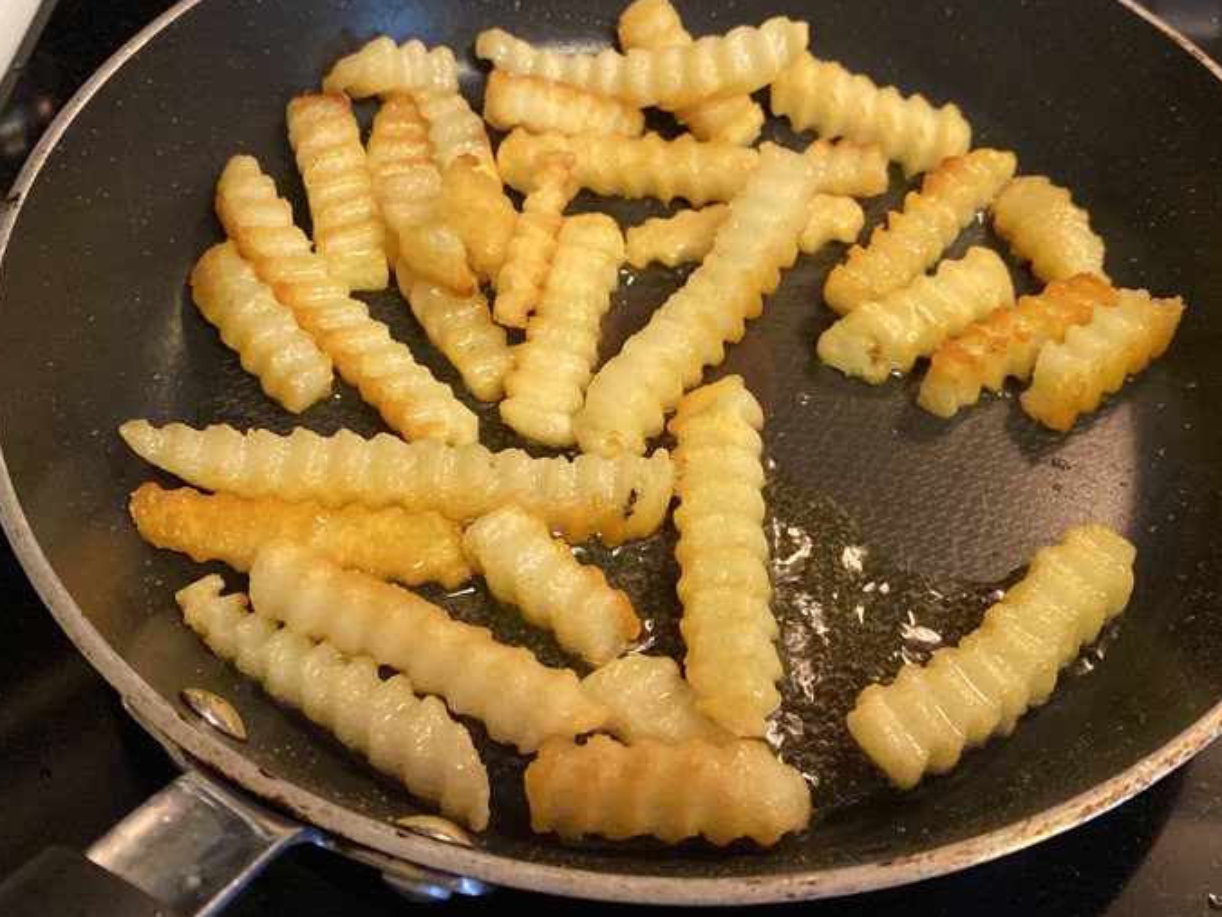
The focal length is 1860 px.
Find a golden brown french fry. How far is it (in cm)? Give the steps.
Location: (304, 525)
Edge pixels: (127, 507), (463, 552)
Span in the image = √((463 − 127)² + (552 − 507)²) = 339 px
True span ≈ 6.6 cm
Distance from the camera = focal length × true span / span in the image = 1860 × 6.6 / 339 = 36.2 cm
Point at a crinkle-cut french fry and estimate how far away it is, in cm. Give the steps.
Location: (416, 476)
Edge pixels: (123, 438), (671, 501)
Span in the image = √((671 − 123)² + (501 − 438)²) = 552 px
True span ≈ 10.9 cm
Distance from the camera = focal length × true span / span in the image = 1860 × 10.9 / 552 = 36.7 cm
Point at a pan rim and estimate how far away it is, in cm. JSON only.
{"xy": [725, 876], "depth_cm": 30.7}
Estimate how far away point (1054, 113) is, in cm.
46.0
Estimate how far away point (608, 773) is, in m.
0.316
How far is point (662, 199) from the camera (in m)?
0.447
